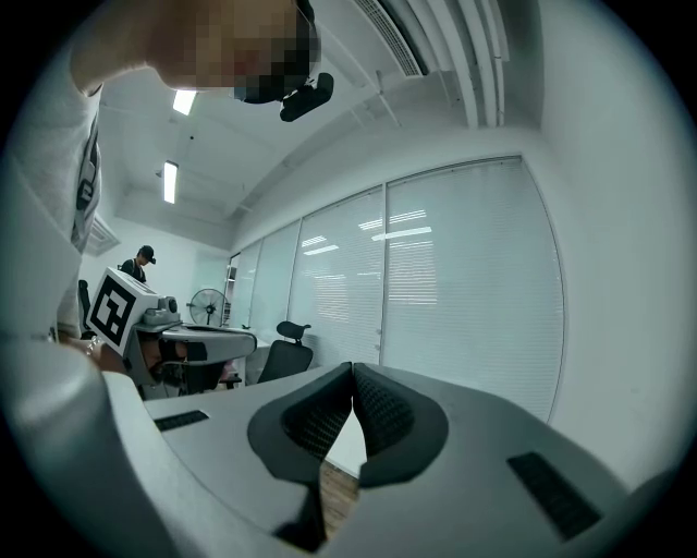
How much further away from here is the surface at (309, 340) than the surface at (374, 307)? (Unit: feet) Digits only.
1.1

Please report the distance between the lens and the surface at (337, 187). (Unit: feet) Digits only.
5.6

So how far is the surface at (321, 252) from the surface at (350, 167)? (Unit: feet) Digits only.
3.4

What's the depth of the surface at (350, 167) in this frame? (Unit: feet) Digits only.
5.4

